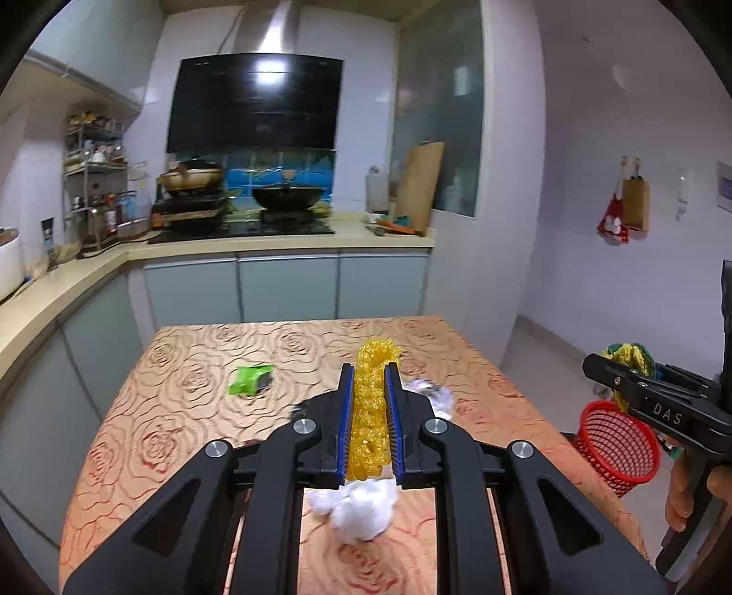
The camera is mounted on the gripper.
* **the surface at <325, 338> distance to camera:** 541 mm.
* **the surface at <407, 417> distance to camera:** 82 mm.
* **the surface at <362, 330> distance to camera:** 578 mm.
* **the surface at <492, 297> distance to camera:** 982 mm.
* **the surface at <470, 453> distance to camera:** 63 mm.
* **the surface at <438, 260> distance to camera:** 1085 mm.
